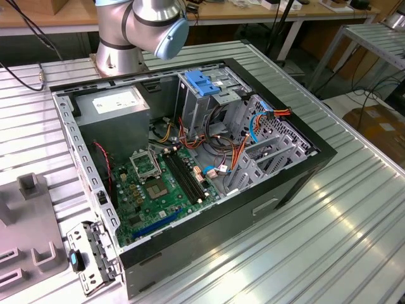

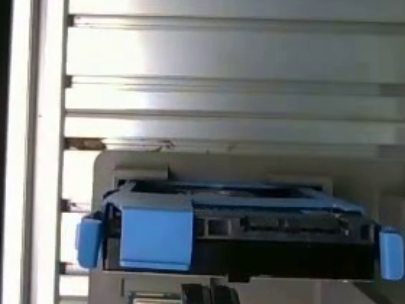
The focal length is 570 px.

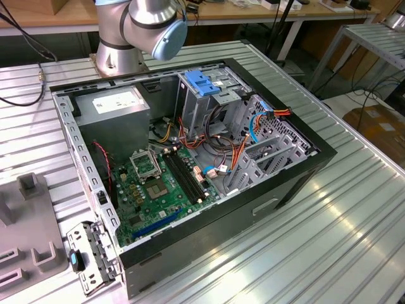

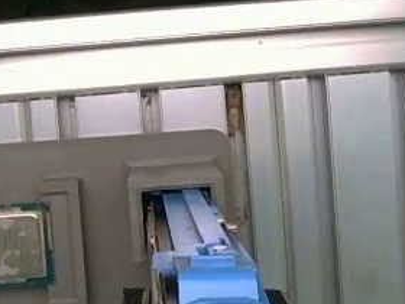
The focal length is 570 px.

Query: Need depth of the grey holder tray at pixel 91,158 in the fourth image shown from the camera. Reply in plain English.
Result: That's 0.263 m.
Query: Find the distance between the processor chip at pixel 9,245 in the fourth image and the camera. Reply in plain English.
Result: Close to 0.253 m.
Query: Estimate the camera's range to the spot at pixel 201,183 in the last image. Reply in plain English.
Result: About 0.234 m from the camera.
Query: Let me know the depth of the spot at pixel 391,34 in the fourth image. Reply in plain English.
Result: I'd say 0.275 m.
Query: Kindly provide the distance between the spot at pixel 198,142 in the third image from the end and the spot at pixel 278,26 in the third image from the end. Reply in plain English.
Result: They're about 0.091 m apart.
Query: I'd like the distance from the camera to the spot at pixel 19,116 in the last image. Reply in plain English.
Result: Looks like 0.266 m.
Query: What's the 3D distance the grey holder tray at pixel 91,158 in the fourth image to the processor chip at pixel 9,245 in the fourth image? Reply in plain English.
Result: Roughly 0.052 m.
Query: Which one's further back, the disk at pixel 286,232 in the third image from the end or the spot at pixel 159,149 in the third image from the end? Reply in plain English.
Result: Farther: the spot at pixel 159,149 in the third image from the end
